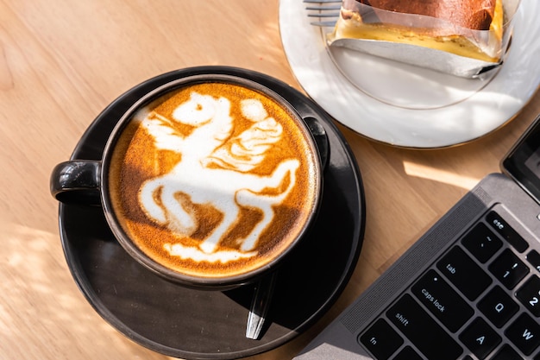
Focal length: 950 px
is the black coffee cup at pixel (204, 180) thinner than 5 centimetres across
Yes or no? No.
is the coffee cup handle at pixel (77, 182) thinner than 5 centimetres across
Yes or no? Yes.
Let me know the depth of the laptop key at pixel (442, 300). The laptop key at pixel (442, 300) sits about 45.3 centimetres away.
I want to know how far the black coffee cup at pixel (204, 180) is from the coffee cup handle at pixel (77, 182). Roughly 5.7 centimetres.
